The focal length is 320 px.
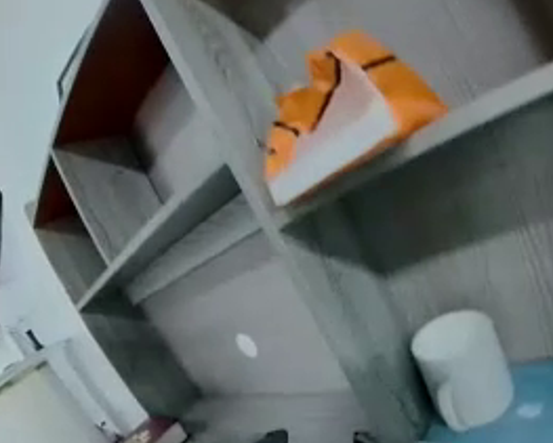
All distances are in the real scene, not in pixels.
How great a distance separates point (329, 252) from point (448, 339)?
143mm

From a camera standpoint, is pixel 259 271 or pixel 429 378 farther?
pixel 259 271

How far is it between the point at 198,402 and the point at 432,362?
633 millimetres

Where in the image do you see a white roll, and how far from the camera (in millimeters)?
(467, 368), 220 millimeters

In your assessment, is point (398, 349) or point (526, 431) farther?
point (398, 349)

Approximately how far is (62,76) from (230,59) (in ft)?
1.683

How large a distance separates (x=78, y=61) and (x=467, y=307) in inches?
20.32

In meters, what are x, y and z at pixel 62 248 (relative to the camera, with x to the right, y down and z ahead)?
(-0.493, 0.046, 0.673)

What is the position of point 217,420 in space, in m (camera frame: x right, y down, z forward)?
(-0.126, 0.384, 0.542)

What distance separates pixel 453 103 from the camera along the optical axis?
0.257 meters

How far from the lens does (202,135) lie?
44.3cm

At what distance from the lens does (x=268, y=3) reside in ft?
1.086

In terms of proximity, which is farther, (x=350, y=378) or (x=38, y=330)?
(x=38, y=330)

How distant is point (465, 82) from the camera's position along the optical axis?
9.70 inches

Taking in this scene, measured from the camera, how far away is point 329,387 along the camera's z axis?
0.448m

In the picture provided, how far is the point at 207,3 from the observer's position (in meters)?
0.306

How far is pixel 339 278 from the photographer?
0.278m

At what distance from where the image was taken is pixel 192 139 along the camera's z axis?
458 millimetres
